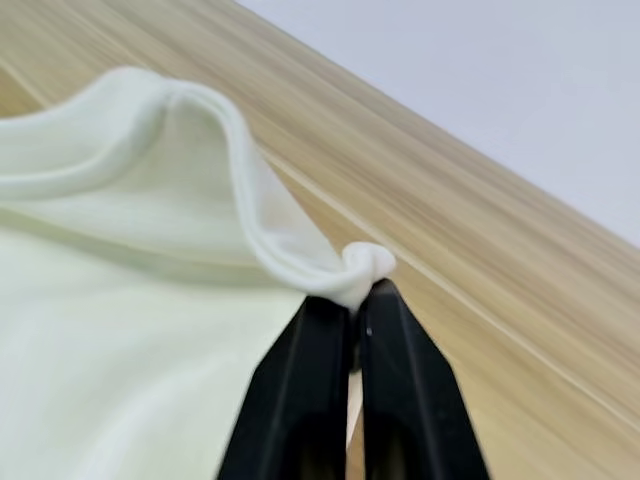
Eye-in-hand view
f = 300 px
From the lens, the surface at (374, 303) is about 6.8 centimeters away.
The distance between the camera and the surface at (462, 404) comes out to 5.7 centimeters.
The direct distance between the surface at (374, 303) and the surface at (462, 404) works out to 2.5 centimeters.
